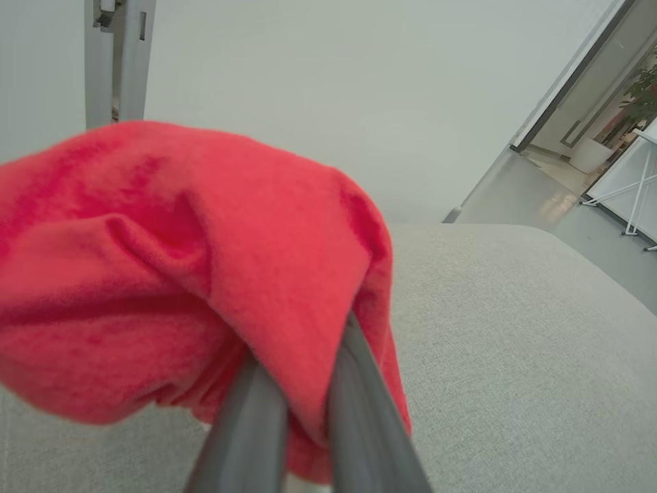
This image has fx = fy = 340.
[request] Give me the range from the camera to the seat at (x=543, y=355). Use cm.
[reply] 42.7 cm
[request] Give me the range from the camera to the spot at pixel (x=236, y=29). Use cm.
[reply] 49.0 cm
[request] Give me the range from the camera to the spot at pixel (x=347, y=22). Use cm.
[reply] 56.4 cm
